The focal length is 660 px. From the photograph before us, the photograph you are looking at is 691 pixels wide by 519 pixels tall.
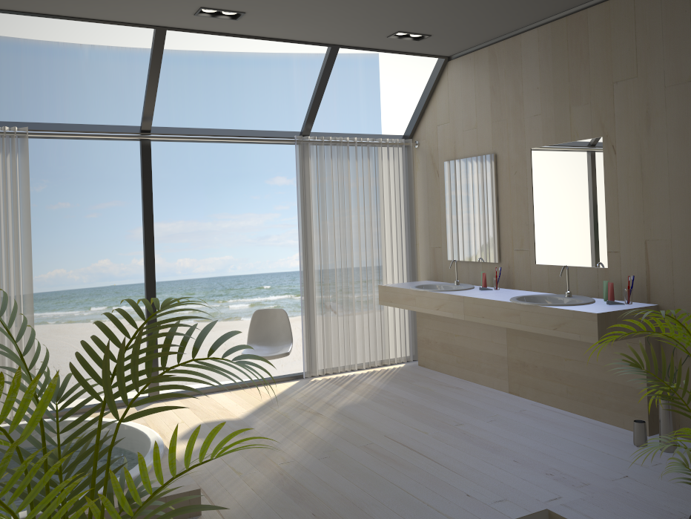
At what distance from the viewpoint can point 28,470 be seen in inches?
60.5

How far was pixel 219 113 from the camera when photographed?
15.5 m

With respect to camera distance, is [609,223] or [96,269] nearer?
[609,223]

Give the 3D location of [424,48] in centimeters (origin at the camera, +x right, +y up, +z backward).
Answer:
(65, 174, -533)

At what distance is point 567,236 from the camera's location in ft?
15.2

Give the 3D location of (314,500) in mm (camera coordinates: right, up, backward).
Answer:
(-150, -1168, -3277)

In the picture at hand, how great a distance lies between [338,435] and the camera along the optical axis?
4244 mm

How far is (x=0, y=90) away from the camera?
533 inches

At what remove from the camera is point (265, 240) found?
625 inches

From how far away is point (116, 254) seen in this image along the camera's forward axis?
1482 centimetres

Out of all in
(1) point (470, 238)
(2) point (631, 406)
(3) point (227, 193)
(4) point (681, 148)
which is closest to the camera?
(4) point (681, 148)

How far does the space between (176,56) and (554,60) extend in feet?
40.3

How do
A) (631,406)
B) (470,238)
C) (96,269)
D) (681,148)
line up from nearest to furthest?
1. (681,148)
2. (631,406)
3. (470,238)
4. (96,269)

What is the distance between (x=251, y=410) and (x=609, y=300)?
2.58 metres

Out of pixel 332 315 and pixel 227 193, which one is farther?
pixel 227 193

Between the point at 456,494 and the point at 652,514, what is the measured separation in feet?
2.85

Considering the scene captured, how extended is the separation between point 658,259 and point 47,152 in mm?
13287

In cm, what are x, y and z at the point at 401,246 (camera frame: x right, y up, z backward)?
(52, 12, -609)

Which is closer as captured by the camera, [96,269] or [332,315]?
[332,315]

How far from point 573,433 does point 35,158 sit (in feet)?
43.1

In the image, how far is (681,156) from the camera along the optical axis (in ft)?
12.5

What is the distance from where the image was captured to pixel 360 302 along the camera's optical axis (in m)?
5.91

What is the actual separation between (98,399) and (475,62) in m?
4.56
